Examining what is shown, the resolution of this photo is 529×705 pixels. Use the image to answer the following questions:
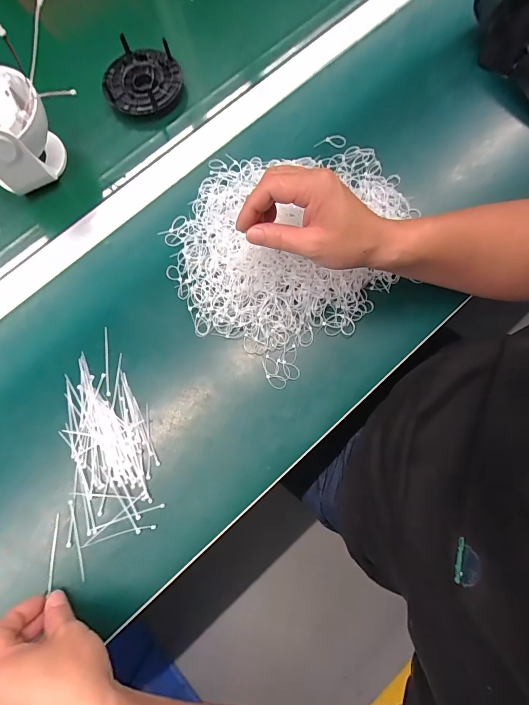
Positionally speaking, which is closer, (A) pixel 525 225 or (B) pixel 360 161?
(A) pixel 525 225

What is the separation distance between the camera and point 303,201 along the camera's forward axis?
0.29 m

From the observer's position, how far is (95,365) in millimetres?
389

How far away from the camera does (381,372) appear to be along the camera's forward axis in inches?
15.18

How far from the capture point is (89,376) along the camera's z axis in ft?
1.27

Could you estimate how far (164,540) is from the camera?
1.151 feet

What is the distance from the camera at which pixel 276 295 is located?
0.38 metres

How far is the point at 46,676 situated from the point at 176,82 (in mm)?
594

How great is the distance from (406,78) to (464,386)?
56.3 centimetres

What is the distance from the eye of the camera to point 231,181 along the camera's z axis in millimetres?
414

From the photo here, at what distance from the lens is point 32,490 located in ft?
1.21

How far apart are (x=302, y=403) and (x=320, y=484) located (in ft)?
0.65

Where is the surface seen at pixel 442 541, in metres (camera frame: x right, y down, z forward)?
(0.133, 0.141, 0.256)

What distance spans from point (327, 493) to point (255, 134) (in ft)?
1.75

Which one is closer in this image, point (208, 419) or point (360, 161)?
point (208, 419)

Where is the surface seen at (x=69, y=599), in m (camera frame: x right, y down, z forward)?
(-0.188, 0.240, 0.339)

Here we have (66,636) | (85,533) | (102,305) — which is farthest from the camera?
(102,305)

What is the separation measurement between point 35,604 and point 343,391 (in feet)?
1.19

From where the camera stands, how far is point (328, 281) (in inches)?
14.97

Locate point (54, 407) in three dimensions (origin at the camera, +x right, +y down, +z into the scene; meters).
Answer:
(-0.227, 0.060, 0.381)

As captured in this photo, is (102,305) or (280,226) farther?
(102,305)

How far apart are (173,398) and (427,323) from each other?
297 mm

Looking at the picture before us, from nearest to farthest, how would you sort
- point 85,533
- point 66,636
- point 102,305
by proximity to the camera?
point 66,636, point 85,533, point 102,305
